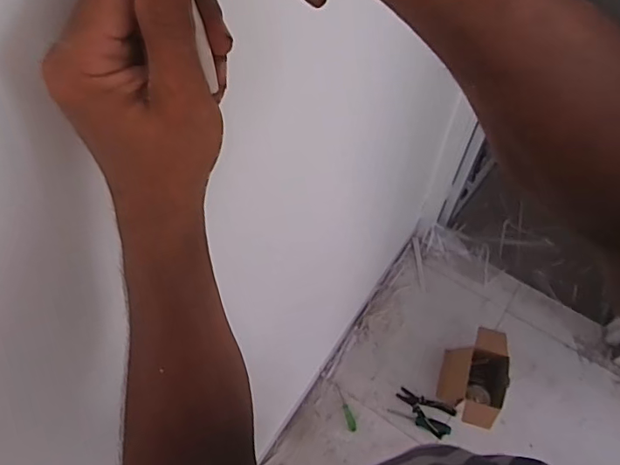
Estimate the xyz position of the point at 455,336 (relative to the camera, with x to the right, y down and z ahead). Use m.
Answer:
(0.441, 0.317, 1.544)

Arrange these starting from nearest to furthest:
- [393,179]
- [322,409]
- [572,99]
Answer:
[572,99]
[322,409]
[393,179]

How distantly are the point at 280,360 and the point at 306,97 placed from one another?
0.777m

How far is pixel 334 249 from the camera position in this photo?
160.9 cm

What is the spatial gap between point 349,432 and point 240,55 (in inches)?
43.06

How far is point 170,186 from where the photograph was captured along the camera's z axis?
9.37 inches

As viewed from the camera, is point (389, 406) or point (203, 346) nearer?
point (203, 346)

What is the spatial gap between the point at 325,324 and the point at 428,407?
15.02 inches

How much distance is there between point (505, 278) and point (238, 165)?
930mm

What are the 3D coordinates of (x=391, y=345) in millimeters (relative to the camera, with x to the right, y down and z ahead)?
(250, 346, 1555)

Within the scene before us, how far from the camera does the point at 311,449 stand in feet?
4.641

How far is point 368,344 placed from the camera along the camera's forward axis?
1.558 m

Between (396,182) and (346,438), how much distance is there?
2.564ft

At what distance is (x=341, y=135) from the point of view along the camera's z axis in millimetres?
1523

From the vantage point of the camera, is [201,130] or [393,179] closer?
[201,130]

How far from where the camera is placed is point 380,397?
149.8 centimetres

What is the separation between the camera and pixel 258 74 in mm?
1390

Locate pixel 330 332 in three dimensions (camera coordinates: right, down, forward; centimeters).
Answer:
(6.3, 30.8, 156.7)

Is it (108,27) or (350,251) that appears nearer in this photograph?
(108,27)

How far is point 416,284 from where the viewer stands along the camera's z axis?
163.7 cm

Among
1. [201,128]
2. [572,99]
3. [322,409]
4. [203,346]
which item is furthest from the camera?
[322,409]

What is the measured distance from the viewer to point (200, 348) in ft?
1.003

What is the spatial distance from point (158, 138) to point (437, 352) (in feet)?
4.737
